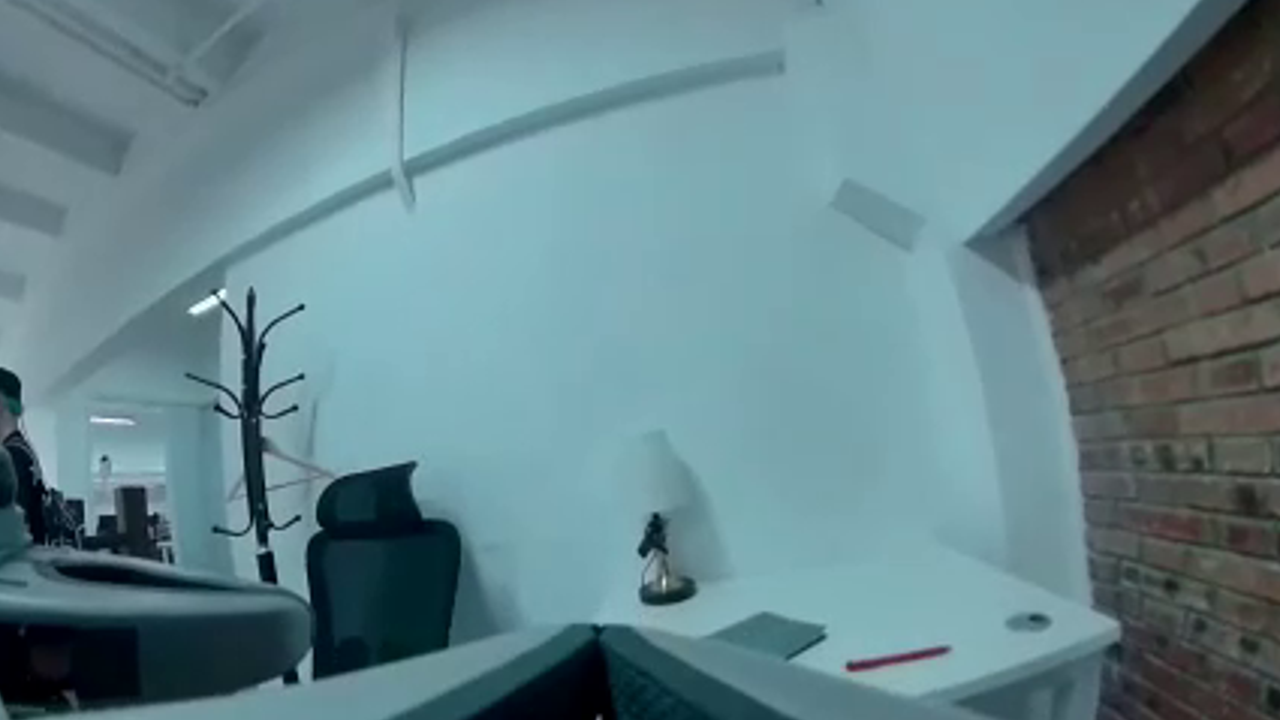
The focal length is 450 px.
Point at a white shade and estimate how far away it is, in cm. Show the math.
Pixel: (655, 483)
Edge pixels: (633, 438), (671, 514)
Span in pixels = √((671 - 633)² + (514 - 438)²) = 85 px
Real span ≈ 18.8 cm
Distance from the camera = focal length × real span / span in pixels = 450 × 18.8 / 85 = 99.5 cm
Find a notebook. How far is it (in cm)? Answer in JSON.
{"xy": [784, 637], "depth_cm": 64.0}
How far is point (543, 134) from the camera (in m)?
1.384
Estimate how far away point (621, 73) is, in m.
1.279
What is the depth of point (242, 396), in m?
1.181
